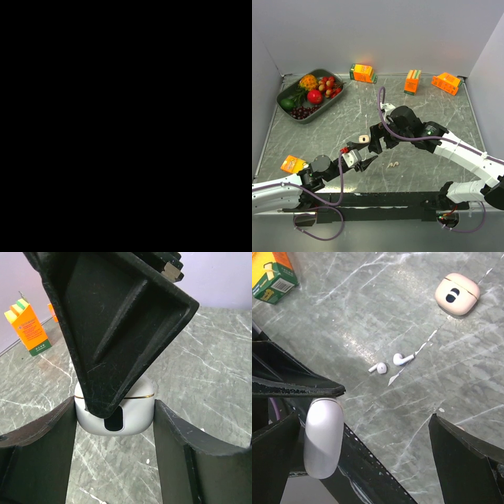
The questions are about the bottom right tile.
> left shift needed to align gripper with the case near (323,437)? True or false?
True.
